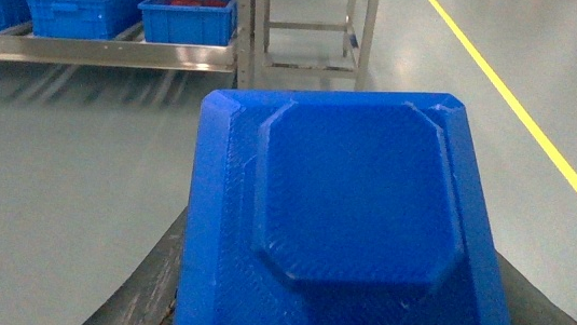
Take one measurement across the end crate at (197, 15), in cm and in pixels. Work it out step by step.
Physical size ≈ 35.7 cm
Opposite edges: (142, 13), (235, 17)
Size in the image = sqrt((235 - 142)^2 + (17 - 13)^2) = 93 px
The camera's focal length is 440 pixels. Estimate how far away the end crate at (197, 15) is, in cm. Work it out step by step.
Distance from the camera = focal length * physical size / size in the image = 440 * 35.7 / 93 = 168.9 cm
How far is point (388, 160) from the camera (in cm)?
6.7
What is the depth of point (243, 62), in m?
1.881
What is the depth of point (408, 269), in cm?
6.2
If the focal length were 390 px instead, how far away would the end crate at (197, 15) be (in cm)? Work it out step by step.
Distance from the camera = focal length * physical size / size in the image = 390 * 35.7 / 93 = 149.7 cm
